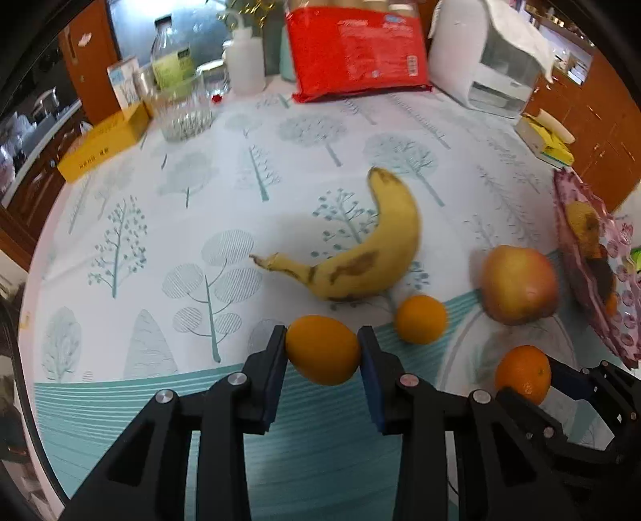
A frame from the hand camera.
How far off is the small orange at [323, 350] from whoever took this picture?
About 0.100 m.
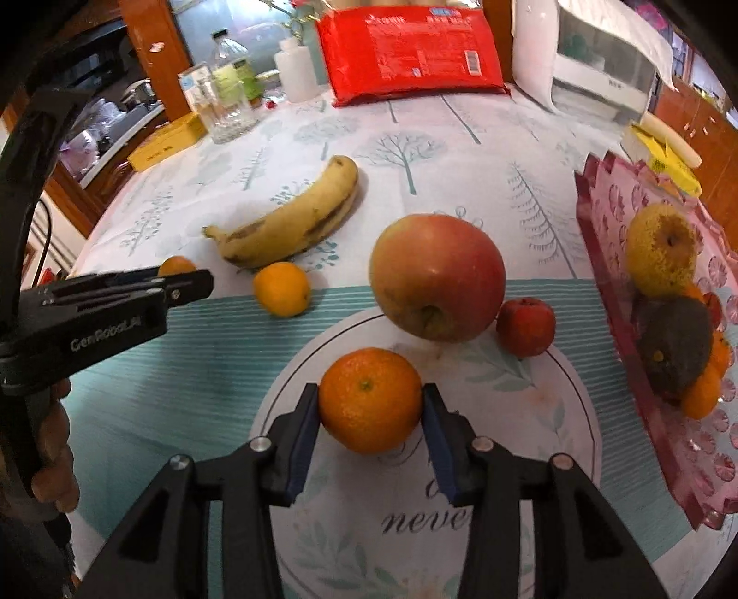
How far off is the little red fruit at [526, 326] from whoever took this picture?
About 0.123 m.
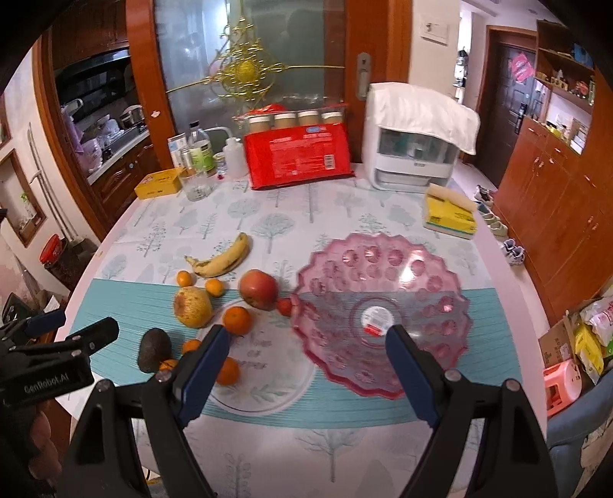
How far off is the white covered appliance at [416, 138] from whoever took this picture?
About 0.488 m.
